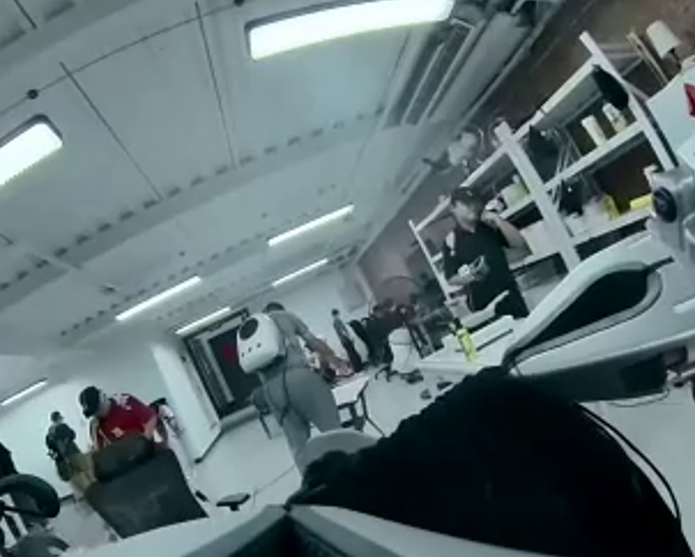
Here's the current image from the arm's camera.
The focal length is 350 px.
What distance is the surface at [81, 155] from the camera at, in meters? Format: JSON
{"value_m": 1.8}
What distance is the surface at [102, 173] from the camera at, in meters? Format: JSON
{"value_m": 2.1}
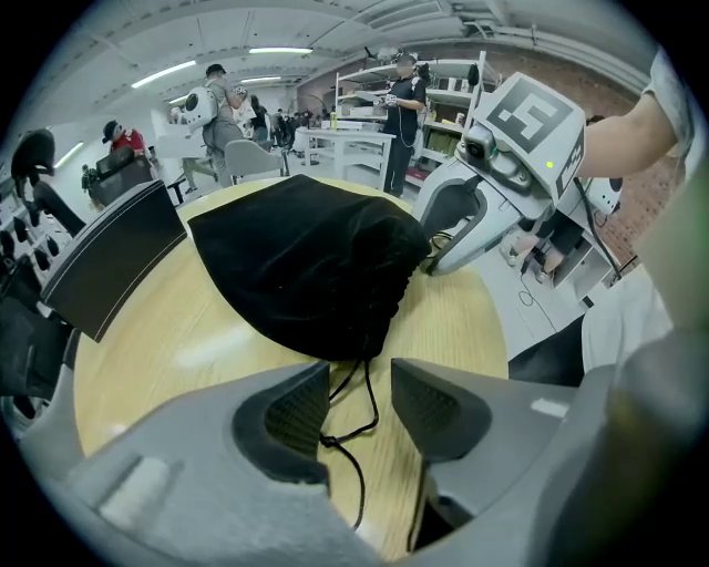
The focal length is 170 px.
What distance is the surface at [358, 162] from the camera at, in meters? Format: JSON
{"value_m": 1.3}
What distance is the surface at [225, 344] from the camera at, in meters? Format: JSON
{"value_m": 0.1}
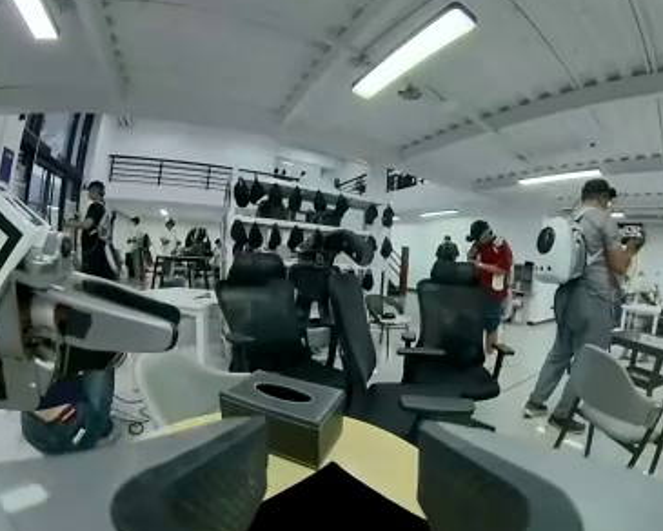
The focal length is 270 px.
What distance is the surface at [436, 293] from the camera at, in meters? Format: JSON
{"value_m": 1.8}
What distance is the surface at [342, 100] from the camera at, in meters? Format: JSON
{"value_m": 2.8}
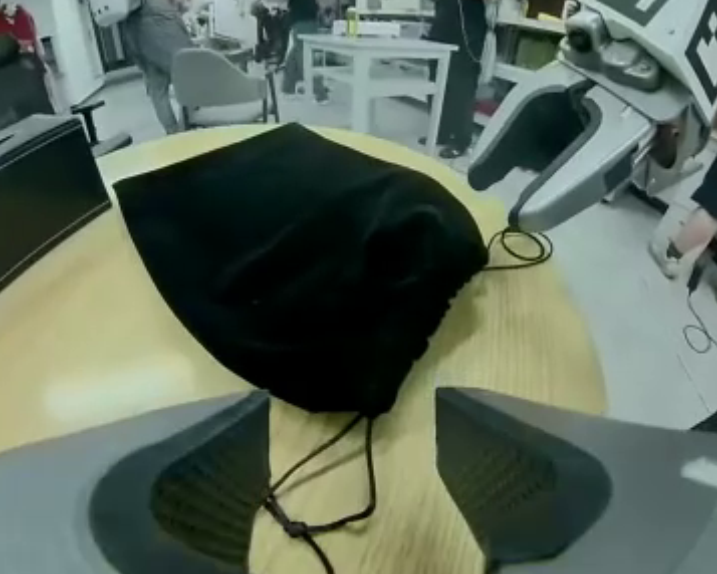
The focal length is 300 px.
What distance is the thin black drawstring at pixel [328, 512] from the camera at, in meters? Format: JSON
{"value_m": 0.1}
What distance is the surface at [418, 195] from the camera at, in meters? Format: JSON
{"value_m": 0.2}
